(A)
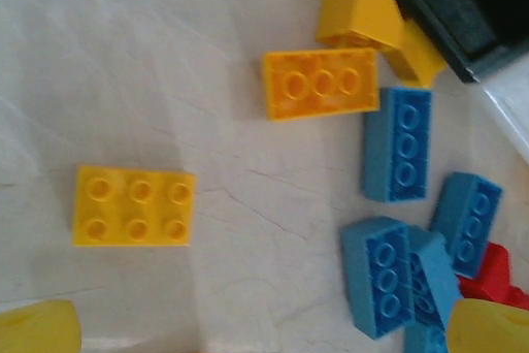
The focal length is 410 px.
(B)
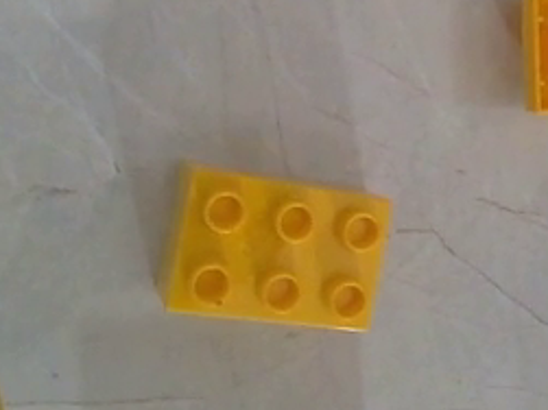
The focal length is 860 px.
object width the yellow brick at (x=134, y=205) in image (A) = 1.2 in
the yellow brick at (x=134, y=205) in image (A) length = 1.9 in
